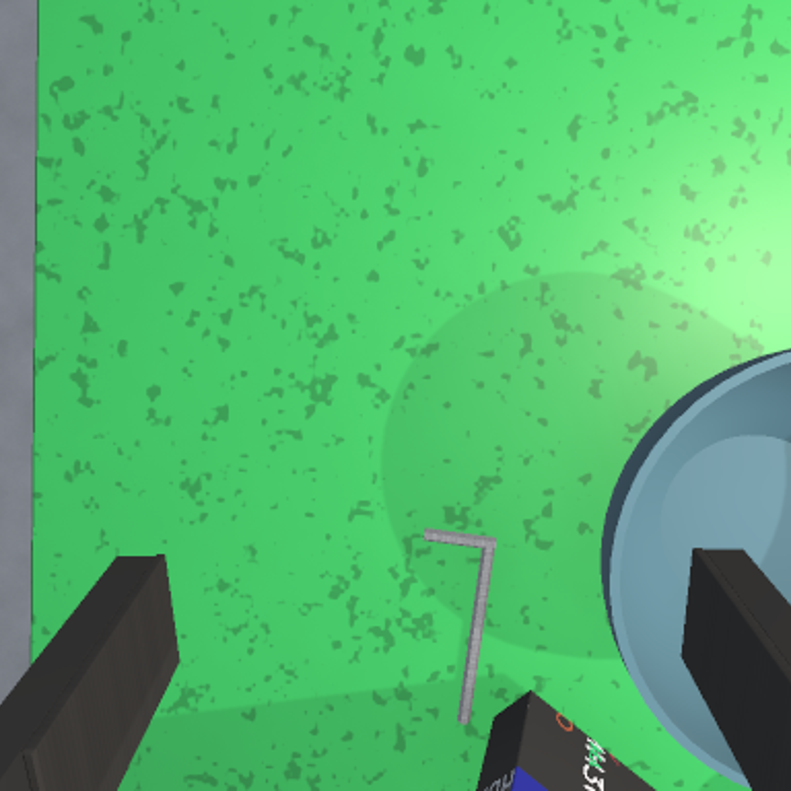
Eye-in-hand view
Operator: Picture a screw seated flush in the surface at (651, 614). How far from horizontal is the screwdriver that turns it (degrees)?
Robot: Approx. 37°
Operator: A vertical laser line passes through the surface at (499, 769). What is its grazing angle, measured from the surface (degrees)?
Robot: Approx. 0°
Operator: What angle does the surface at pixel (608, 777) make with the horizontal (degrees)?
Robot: Approx. 65°
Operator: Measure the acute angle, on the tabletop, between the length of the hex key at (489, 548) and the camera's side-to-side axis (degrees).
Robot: Approx. 83°
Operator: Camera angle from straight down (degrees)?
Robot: Approx. 5°
